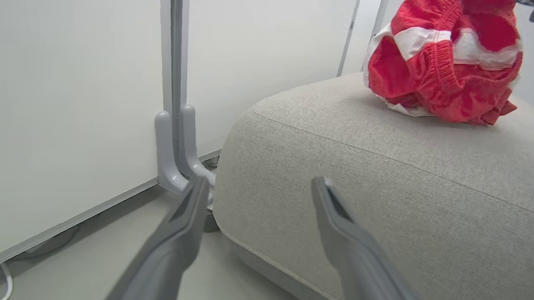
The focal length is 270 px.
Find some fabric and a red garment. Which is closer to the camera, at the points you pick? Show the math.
Fabric: pixel (489, 205), depth ≈ 26.6 cm
Red garment: pixel (447, 55), depth ≈ 32.1 cm
Comparison: 26.6 < 32.1
Answer: fabric
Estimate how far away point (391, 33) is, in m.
0.347
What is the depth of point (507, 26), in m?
0.321
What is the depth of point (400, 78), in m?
0.362
